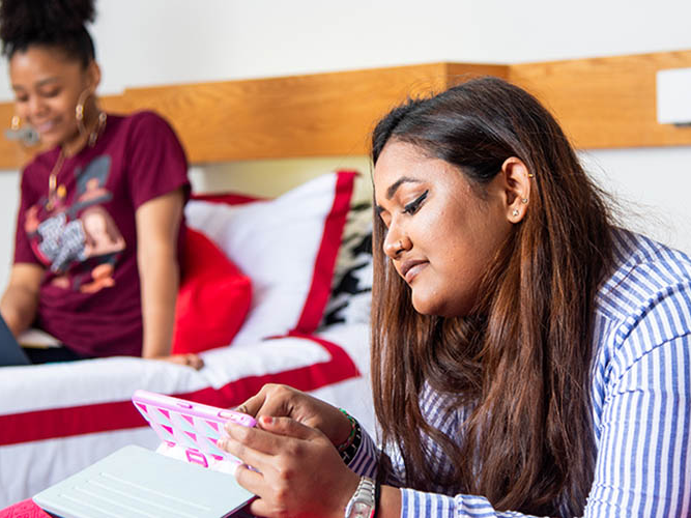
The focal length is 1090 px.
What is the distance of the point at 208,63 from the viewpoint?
285 cm

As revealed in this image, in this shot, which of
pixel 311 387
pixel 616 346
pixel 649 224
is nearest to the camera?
pixel 616 346

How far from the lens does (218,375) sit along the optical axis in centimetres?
197

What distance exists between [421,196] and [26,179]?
1619 mm

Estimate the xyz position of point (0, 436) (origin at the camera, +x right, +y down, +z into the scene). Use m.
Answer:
(-0.54, 0.28, 1.72)

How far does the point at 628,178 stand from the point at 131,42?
4.84ft

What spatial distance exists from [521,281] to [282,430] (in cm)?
27

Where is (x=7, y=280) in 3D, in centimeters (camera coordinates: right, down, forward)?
(-103, 6, 336)

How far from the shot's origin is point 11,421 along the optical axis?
1733 millimetres

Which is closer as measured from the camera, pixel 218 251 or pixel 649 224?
pixel 649 224

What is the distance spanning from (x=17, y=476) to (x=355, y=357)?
70 centimetres

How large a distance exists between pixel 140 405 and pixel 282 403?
0.56ft

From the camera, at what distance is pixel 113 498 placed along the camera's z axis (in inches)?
43.1

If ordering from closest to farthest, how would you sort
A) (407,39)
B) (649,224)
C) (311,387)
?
(649,224), (311,387), (407,39)

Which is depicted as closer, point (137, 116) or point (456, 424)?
point (456, 424)

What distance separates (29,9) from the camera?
2.33 metres

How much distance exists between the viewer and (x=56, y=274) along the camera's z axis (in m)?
2.40

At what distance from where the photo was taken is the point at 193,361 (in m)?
1.98

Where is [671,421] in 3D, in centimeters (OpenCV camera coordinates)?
(28, 14, 92)

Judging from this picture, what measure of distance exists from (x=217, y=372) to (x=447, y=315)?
898 mm

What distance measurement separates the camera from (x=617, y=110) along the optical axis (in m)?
2.14

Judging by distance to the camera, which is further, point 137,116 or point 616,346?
point 137,116

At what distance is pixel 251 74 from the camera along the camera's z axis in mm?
2778
